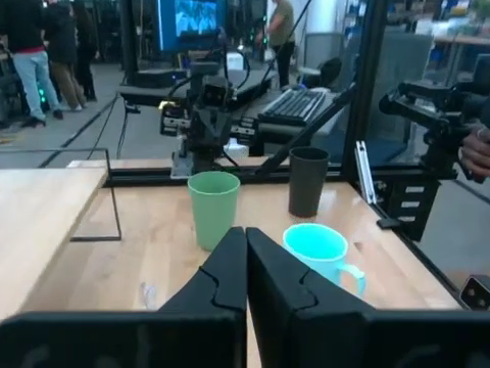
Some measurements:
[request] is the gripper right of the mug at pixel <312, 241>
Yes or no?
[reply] no
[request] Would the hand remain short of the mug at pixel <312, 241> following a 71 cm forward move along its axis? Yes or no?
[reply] no
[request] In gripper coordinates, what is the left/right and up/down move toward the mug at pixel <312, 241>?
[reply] 13.5 cm right, 18.8 cm down
